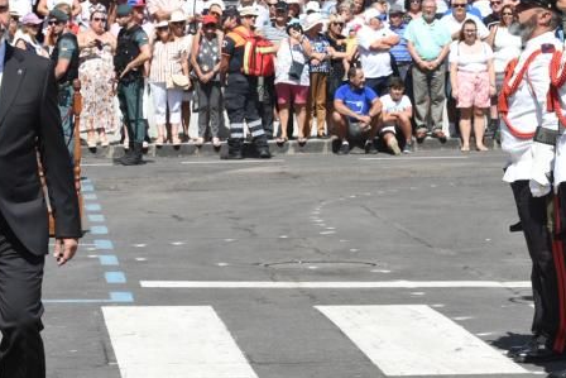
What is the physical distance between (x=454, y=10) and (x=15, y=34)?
26.1 feet

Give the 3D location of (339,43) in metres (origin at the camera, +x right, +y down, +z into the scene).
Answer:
(0.73, -1.89, 26.56)

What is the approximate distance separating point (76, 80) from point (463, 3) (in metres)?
9.84

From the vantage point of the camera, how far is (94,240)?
16.8 meters

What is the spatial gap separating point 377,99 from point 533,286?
47.8 feet

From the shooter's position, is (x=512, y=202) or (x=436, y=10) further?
(x=436, y=10)

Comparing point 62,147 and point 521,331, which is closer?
point 62,147

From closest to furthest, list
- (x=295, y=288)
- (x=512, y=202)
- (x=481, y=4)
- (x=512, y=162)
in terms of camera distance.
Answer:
1. (x=512, y=162)
2. (x=295, y=288)
3. (x=512, y=202)
4. (x=481, y=4)

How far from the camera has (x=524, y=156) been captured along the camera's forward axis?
11.3 meters

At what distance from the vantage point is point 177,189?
21266 mm

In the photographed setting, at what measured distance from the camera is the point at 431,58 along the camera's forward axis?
1034 inches

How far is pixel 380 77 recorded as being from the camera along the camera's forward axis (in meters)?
26.1

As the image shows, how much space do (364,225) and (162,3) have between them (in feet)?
35.8

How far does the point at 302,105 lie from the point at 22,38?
22.2 ft

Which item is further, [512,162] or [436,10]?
[436,10]

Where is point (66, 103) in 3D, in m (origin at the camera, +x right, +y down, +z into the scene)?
(-2.41, -0.96, 22.99)

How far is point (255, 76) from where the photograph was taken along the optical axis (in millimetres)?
25200

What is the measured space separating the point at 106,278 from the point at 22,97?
5.84 metres

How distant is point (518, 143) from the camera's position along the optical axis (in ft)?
37.1

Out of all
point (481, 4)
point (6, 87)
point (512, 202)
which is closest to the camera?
point (6, 87)

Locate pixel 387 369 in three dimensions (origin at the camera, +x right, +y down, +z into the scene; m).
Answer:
(0.55, 0.96, 10.82)

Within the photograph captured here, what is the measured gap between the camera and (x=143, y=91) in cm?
2465

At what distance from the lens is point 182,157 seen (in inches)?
1008
